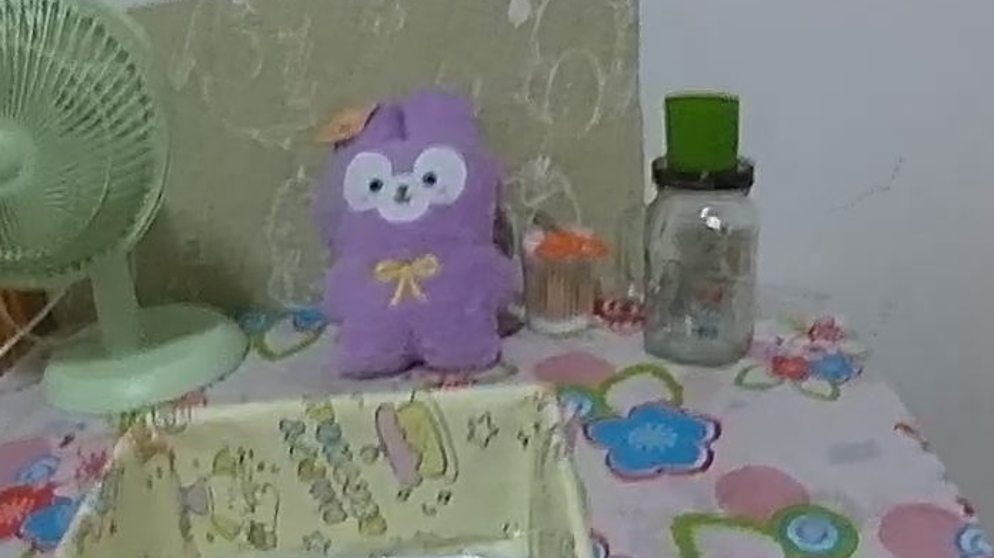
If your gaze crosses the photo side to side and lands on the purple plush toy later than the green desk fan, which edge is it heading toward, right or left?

right

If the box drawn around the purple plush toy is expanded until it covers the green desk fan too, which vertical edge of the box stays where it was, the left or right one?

right

